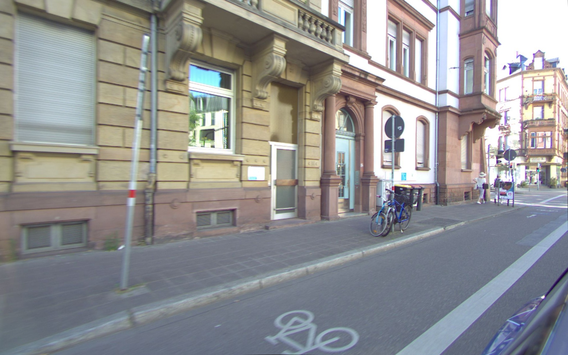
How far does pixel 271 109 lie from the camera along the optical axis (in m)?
8.15

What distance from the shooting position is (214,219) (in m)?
6.83

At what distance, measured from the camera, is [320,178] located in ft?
30.4

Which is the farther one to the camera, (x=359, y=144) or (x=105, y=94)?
(x=359, y=144)

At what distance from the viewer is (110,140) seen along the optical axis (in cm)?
534

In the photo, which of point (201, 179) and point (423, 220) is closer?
point (201, 179)

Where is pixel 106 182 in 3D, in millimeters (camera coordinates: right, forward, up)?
(-3230, 5455, -151)

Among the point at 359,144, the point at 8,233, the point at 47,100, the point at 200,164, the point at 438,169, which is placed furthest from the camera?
the point at 438,169

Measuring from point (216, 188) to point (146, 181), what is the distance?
1.47 meters

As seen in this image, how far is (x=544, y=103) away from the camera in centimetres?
4169

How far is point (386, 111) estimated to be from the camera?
12287mm

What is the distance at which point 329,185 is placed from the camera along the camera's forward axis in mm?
9117

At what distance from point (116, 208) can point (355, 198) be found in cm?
789

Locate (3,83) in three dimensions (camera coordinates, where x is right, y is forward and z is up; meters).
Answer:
(-4.26, 4.51, 1.34)

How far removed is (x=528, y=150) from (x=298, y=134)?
1905 inches

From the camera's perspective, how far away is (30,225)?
4851 millimetres

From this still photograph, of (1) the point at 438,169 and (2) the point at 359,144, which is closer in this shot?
(2) the point at 359,144

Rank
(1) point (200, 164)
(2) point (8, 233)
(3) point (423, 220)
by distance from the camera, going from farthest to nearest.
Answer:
(3) point (423, 220)
(1) point (200, 164)
(2) point (8, 233)

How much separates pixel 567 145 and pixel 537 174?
10843 mm

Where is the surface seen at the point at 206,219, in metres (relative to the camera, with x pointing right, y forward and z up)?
(-1.69, 6.68, -0.98)

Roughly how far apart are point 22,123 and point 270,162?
17.0 feet

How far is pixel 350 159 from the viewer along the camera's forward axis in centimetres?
1069

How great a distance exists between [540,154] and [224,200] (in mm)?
51838
